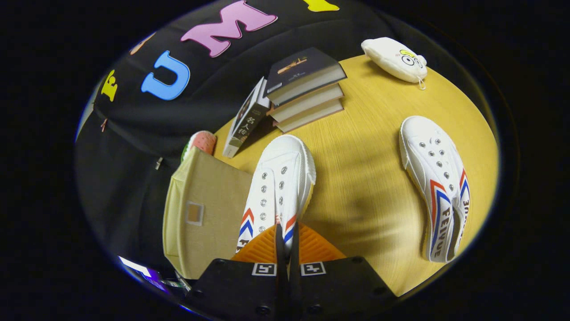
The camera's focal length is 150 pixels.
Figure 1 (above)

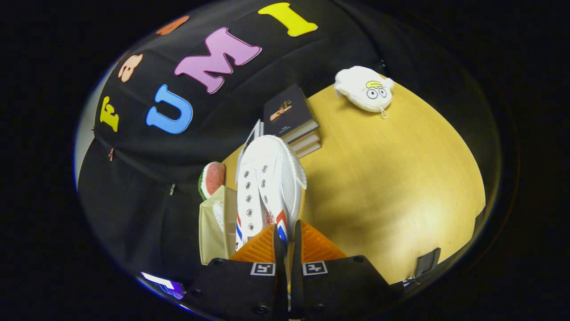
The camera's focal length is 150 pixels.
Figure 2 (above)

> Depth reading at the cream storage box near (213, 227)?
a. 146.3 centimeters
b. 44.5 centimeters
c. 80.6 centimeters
b
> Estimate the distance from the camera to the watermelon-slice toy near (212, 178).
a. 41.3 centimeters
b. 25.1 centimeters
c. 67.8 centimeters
c
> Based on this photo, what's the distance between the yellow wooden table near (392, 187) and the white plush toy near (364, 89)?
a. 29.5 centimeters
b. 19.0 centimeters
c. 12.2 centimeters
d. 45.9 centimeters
a
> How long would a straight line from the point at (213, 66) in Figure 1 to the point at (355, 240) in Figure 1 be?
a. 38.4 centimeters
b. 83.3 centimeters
b
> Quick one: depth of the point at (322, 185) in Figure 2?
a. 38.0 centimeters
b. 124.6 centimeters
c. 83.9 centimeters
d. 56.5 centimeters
a
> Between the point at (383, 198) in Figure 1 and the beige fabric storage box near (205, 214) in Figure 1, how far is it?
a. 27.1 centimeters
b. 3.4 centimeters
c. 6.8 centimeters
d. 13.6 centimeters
a
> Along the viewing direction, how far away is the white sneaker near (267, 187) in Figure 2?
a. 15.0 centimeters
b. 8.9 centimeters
a
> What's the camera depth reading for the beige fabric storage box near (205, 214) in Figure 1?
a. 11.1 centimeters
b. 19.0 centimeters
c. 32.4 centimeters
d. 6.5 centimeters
b
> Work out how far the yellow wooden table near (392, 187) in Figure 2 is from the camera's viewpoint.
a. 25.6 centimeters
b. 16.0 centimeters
a
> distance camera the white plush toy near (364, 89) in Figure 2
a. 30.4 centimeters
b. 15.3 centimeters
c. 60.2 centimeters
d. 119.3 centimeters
a
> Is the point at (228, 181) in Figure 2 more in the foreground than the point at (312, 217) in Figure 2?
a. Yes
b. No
b
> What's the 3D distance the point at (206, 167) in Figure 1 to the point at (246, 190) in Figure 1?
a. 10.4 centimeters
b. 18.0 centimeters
a
